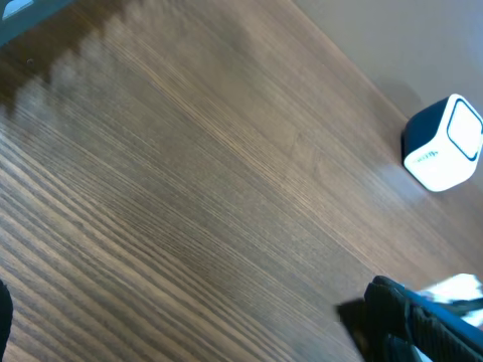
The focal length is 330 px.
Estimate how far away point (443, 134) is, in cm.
45.7
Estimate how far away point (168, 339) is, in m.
0.198
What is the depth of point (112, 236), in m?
0.206
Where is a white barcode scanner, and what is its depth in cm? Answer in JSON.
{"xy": [445, 143], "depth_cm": 45.6}
